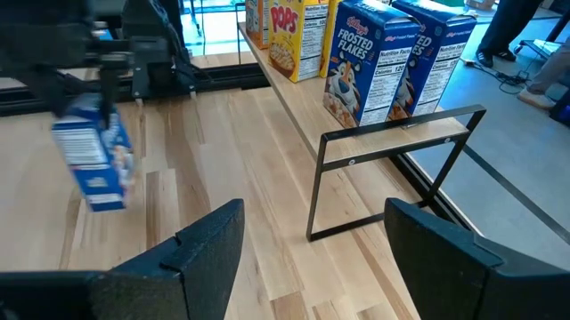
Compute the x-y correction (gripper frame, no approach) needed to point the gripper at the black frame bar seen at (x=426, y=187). right by 7.9 in / down by 5.7 in
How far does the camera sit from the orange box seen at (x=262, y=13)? about 17.1 in
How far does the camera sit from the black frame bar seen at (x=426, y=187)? about 18.0 in
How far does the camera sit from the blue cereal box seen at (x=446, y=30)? about 10.3 in
